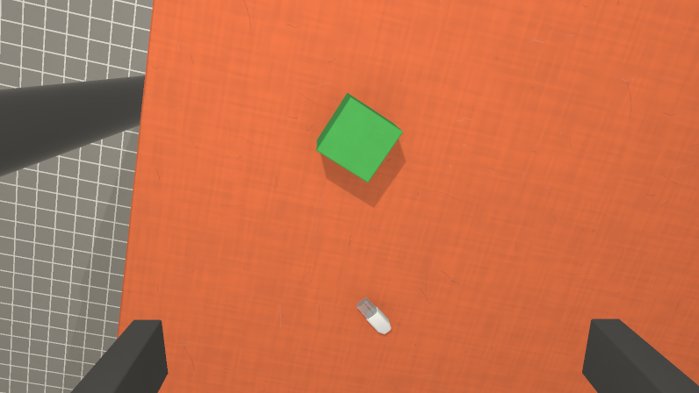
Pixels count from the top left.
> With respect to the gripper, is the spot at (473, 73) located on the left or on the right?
Right.
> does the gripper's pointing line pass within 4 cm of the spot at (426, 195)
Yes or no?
No.
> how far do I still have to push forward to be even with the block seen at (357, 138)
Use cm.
22.5 cm.
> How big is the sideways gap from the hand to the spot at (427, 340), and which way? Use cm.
Right 7.8 cm.
